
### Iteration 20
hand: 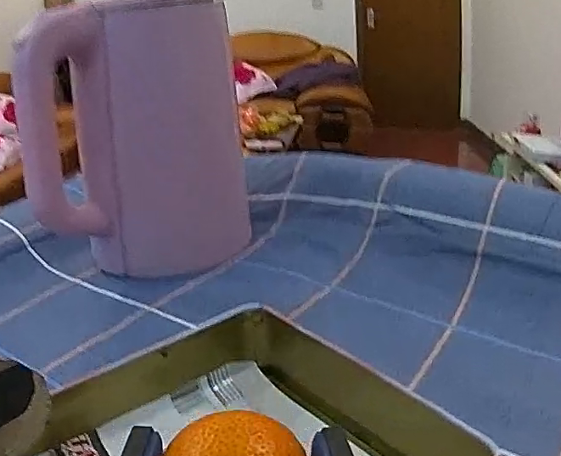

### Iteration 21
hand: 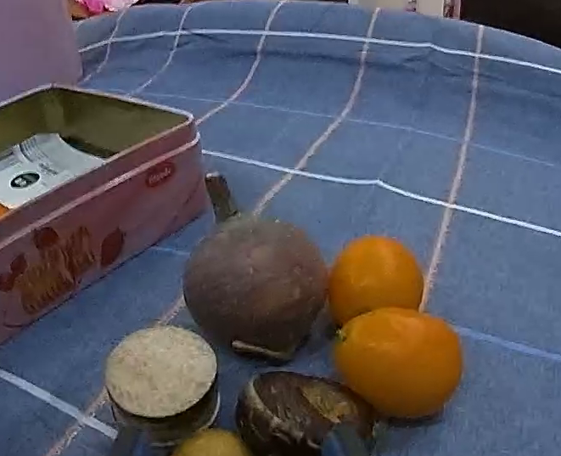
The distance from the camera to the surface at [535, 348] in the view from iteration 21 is 7 inches.
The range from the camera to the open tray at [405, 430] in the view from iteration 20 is 8 inches.
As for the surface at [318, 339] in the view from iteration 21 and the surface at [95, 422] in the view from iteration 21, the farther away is the surface at [318, 339] in the view from iteration 21.
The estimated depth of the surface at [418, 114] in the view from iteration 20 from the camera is 169 inches.
